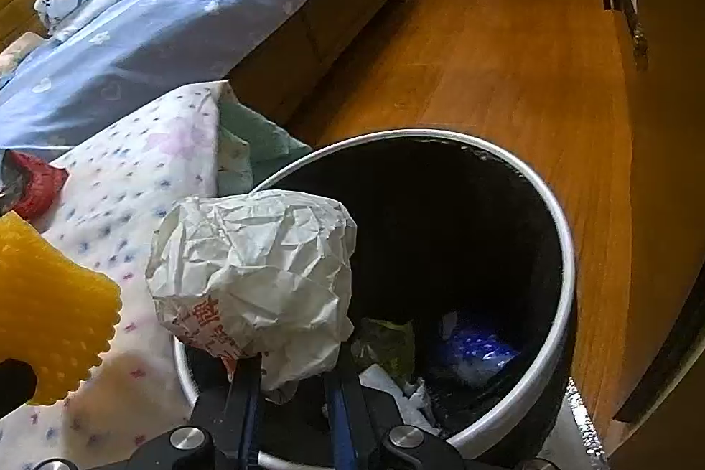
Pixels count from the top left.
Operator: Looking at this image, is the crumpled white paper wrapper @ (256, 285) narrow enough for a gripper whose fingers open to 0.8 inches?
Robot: no
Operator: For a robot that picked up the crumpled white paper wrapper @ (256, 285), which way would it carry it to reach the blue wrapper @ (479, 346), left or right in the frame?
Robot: right
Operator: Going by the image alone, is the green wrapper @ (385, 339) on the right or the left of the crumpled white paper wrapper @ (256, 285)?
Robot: right
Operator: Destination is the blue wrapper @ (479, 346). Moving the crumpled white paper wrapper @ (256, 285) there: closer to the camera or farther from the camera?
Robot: farther
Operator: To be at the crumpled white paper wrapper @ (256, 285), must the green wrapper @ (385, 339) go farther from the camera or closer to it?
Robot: closer
